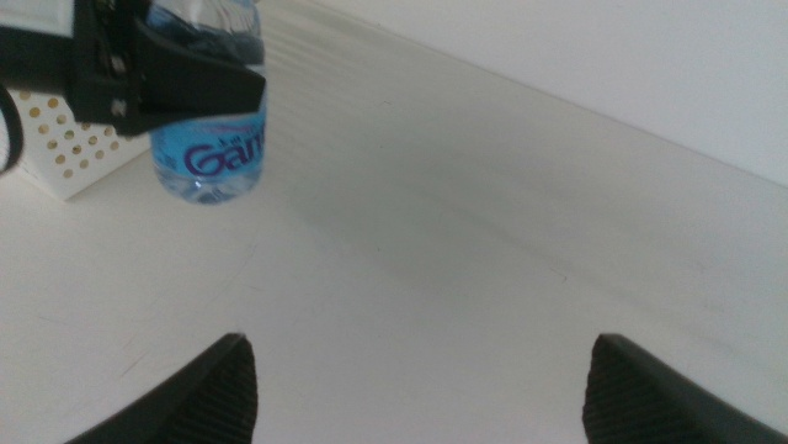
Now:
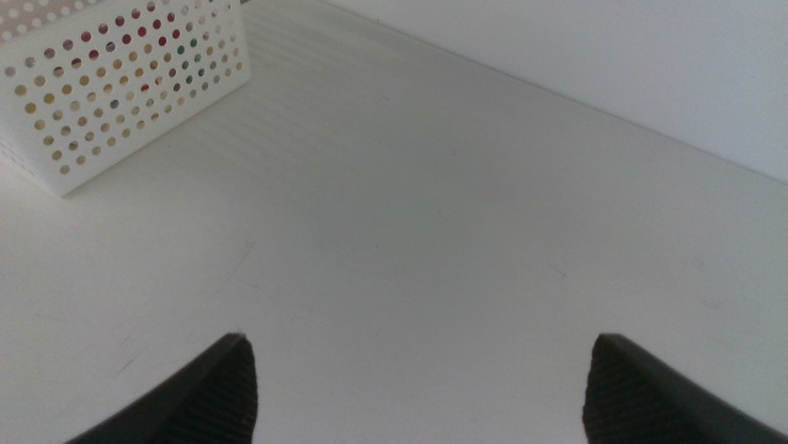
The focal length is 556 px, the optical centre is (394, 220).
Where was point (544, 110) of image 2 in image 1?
[544, 114]
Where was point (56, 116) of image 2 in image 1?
[59, 120]
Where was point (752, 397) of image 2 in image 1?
[753, 398]
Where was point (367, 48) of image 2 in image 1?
[368, 53]
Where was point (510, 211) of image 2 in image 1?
[510, 214]
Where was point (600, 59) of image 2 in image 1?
[599, 63]
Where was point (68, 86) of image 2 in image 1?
hidden
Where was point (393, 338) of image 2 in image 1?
[394, 340]
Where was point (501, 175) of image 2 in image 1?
[501, 178]
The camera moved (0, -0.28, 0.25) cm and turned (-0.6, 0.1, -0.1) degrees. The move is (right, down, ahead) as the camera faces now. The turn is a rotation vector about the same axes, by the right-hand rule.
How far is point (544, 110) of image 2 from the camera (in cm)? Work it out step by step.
Same point in image 1: (544, 114)
Lens distortion: small
Without the rotation = (544, 114) rotated by (0.6, -0.1, 0.1) degrees = (543, 108)
Disparity in y = 108 - 110 = -2 px, too small to triangulate
Estimated depth: about 56.3 cm
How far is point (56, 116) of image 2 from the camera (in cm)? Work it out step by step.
Same point in image 1: (59, 120)
Lens distortion: small
Without the rotation = (59, 120) rotated by (0.6, -0.1, 0.1) degrees = (57, 113)
Disparity in y = 113 - 116 = -3 px, too small to triangulate
Estimated depth: about 44.8 cm
